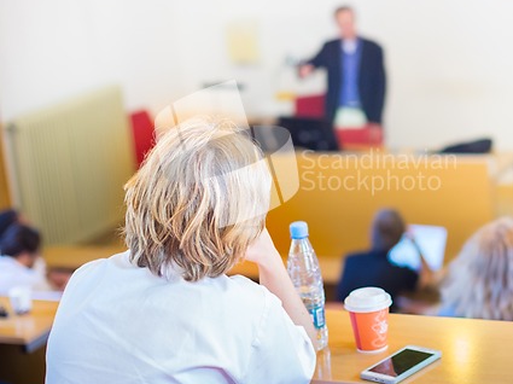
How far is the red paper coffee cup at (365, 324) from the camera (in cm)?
206.1
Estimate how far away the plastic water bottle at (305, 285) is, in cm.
228.9
